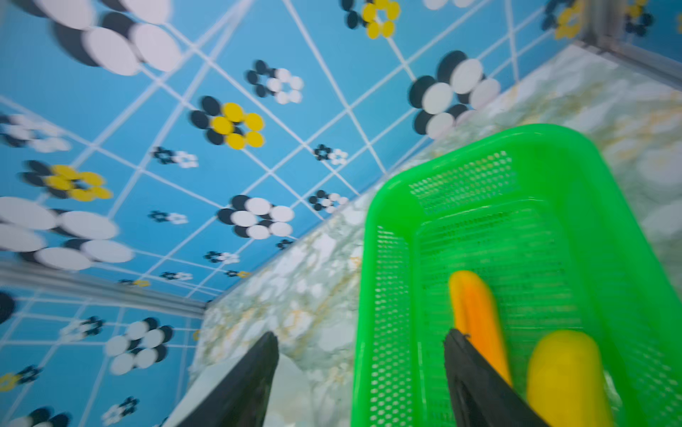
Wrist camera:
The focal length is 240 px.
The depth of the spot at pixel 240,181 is 20.1 in.
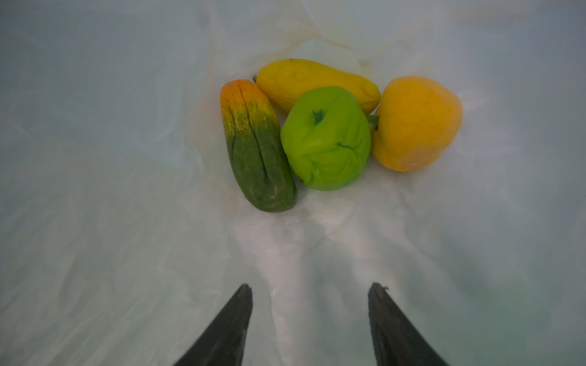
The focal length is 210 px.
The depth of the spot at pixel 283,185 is 6.3 in.
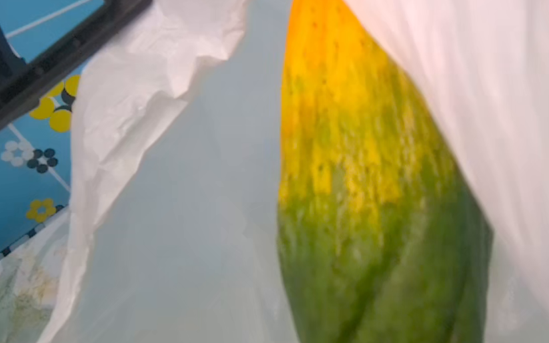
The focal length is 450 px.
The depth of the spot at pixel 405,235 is 2.8 in.
